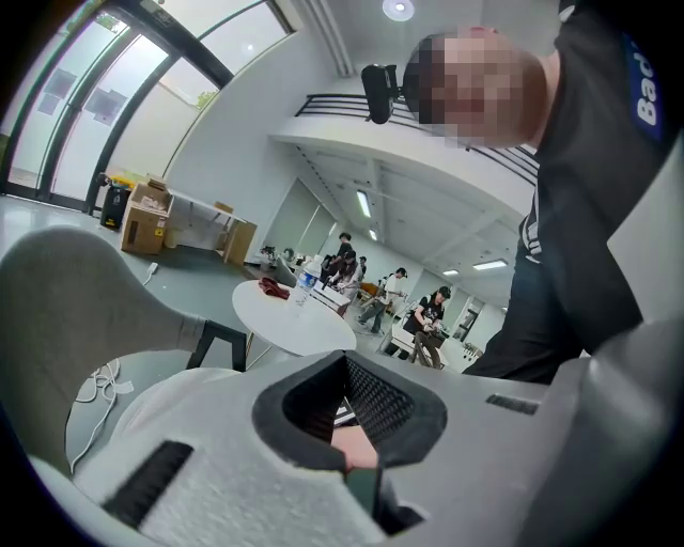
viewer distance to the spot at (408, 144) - 5.0ft
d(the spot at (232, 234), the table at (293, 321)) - 8.3ft
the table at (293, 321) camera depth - 1.6ft
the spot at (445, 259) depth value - 13.9ft
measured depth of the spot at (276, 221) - 11.9ft
